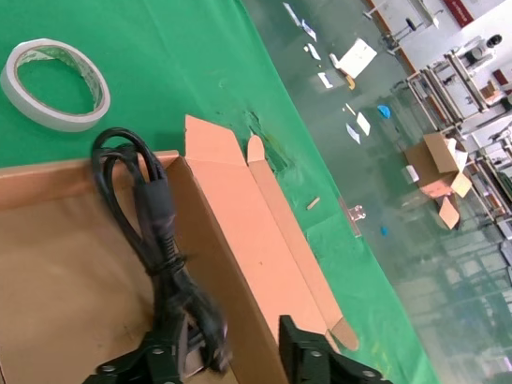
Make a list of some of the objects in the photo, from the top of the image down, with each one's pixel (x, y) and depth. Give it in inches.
- white paper sheet: [354, 62], 145.1 in
- white tape roll: [15, 92], 11.2 in
- blue plastic scrap: [385, 110], 182.7 in
- white paper sheet: [361, 121], 151.4 in
- brown cardboard carton: [438, 172], 145.7 in

